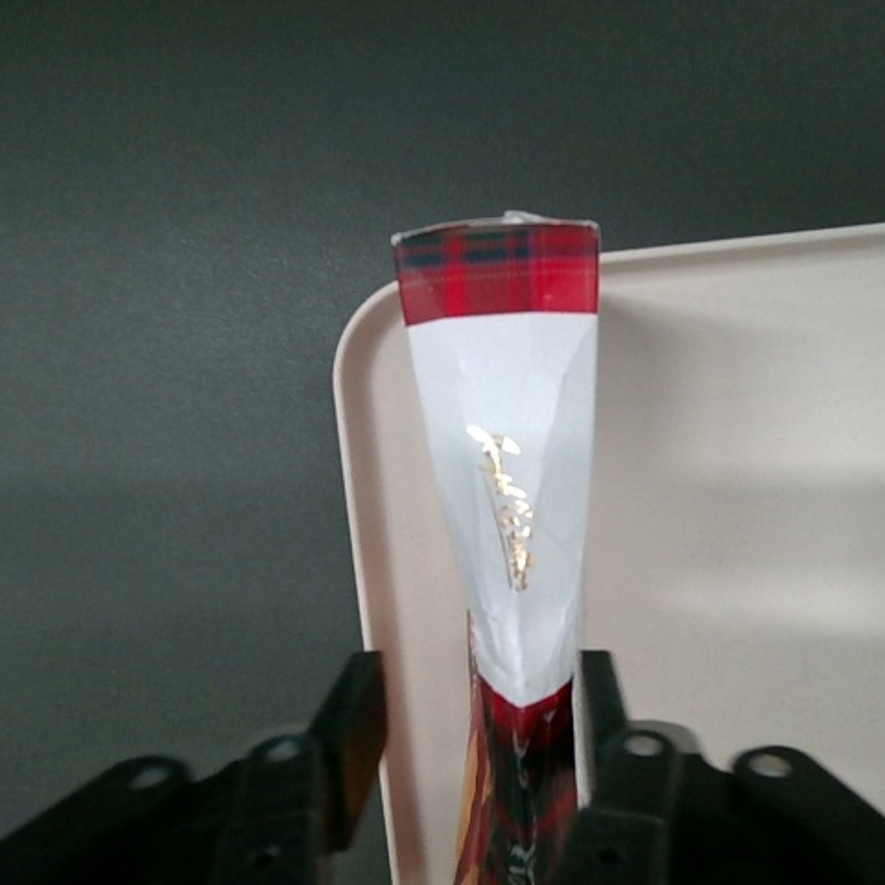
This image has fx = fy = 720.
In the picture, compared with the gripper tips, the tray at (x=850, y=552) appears higher.
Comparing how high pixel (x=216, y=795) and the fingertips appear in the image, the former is lower.
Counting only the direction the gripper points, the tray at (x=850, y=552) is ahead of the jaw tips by 2.8 in.
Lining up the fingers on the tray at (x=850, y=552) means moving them 4.7 in right and 0.3 in up.
